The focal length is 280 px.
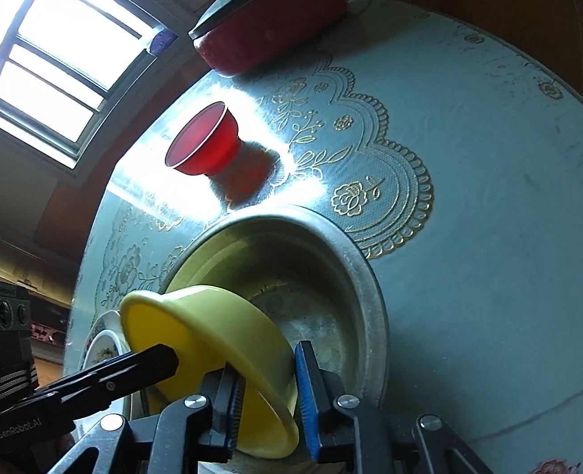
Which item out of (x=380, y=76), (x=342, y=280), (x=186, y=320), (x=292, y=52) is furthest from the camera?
(x=292, y=52)

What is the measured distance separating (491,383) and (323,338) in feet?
0.345

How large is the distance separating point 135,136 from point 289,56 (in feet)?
4.464

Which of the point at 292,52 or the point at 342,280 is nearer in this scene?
the point at 342,280

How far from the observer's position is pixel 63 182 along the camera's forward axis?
4.768ft

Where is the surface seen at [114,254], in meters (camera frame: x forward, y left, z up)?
(0.453, 0.339, -0.023)

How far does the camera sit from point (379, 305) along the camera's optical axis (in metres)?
0.101

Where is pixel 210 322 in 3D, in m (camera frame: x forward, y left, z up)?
(0.091, 0.028, -0.030)

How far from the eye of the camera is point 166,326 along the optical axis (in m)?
0.130

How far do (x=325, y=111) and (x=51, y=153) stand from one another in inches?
77.20

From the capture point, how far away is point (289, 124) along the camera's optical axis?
0.303m

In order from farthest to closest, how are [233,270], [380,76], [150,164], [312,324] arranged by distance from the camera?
[150,164] > [380,76] > [233,270] > [312,324]

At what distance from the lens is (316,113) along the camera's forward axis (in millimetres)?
284

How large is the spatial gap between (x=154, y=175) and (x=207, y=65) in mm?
1000

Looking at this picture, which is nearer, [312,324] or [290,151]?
[312,324]

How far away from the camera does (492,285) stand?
0.124 metres

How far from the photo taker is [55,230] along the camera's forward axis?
5.802 ft

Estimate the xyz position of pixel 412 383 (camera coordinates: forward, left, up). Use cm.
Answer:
(12.5, -6.8, -7.6)

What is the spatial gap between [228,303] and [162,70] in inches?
58.20

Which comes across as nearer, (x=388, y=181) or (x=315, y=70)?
(x=388, y=181)

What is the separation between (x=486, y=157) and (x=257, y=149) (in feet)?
0.792

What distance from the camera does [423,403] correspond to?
0.116m

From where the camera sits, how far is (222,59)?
443 millimetres
